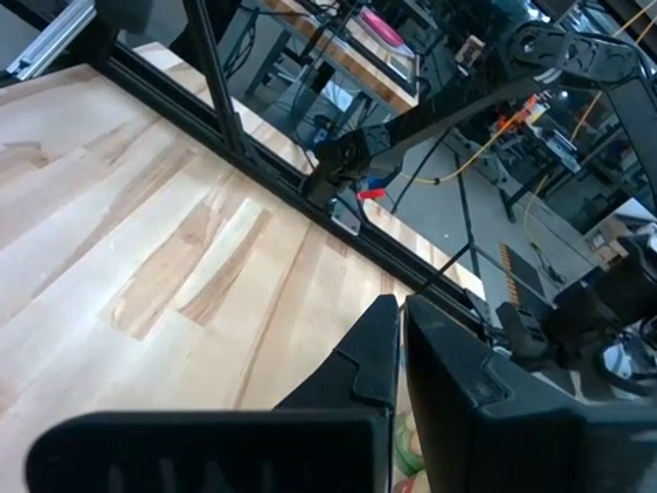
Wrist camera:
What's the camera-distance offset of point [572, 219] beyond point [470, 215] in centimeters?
98
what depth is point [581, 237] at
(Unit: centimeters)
487
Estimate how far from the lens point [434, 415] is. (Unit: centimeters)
8
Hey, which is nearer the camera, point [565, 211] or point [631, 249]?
point [631, 249]
